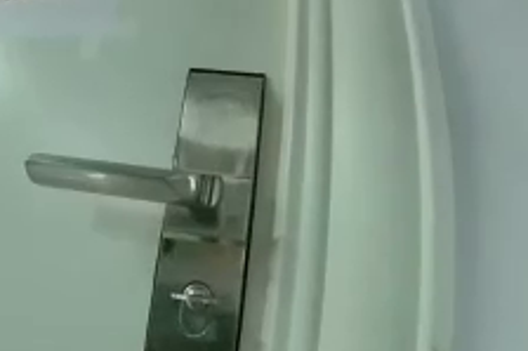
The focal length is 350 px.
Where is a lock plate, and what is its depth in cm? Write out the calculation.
Location: (203, 248)
Edge pixels: (163, 226), (247, 237)
Span in the image = √((247 − 163)² + (237 − 226)²) = 85 px
True span ≈ 6.5 cm
Distance from the camera = focal length × true span / span in the image = 350 × 6.5 / 85 = 26.8 cm
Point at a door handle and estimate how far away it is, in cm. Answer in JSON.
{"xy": [166, 184], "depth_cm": 21.7}
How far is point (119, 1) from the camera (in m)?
0.34
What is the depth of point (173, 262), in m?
0.27
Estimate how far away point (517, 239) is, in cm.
23.5
